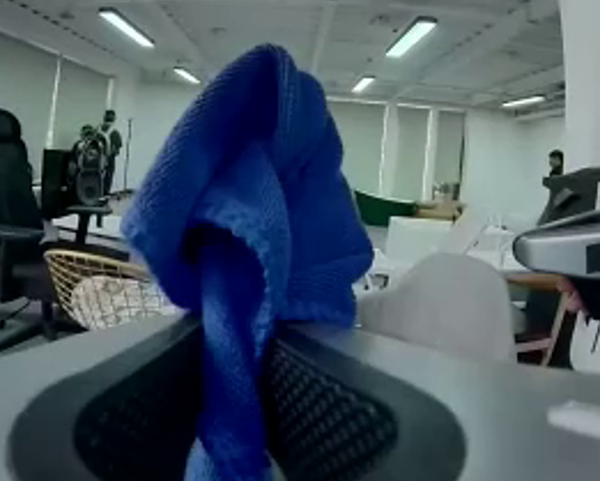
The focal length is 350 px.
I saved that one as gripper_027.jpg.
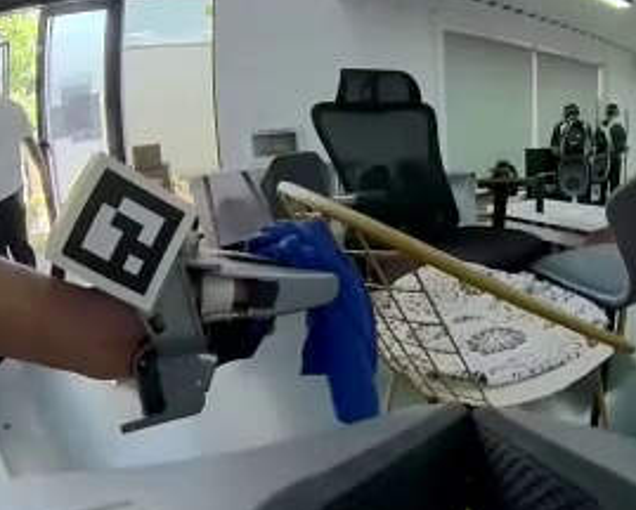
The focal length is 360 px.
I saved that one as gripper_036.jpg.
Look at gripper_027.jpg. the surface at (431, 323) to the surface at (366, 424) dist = 1.04 metres.
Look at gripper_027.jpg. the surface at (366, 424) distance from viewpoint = 0.08 metres.
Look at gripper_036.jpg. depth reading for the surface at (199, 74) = 3.51 metres.
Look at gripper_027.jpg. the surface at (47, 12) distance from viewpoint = 3.05 metres.
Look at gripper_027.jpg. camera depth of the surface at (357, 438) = 0.09 metres.
